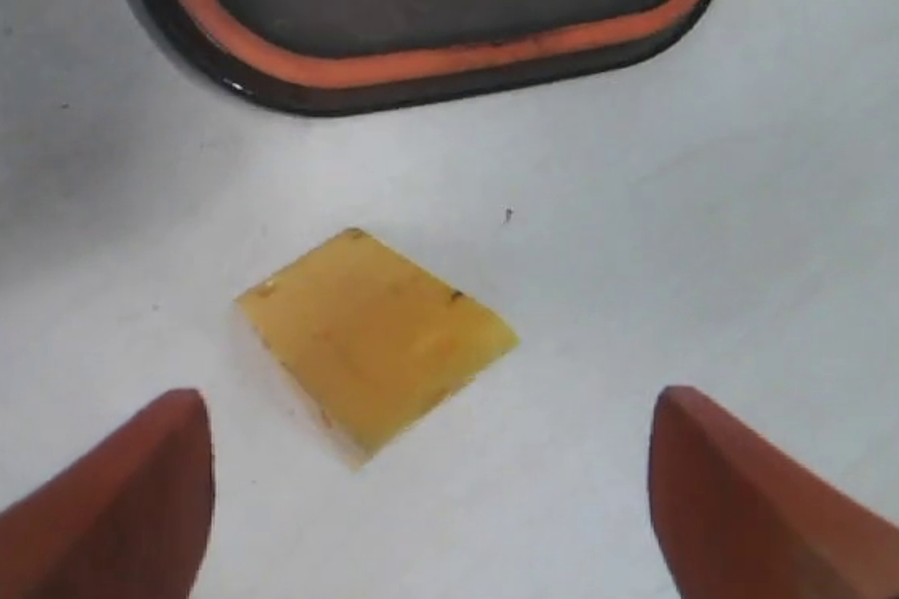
Q: What distance along the pointing axis separates the jaws from the cheese located at [375, 345], in inches?
A: 1.0
Q: Find the gripper displacement, left-right and up-down in the camera view, that aligns it with the cheese located at [375, 345]. Measure in inches. Positive means left and down.
A: (0.4, -0.2)
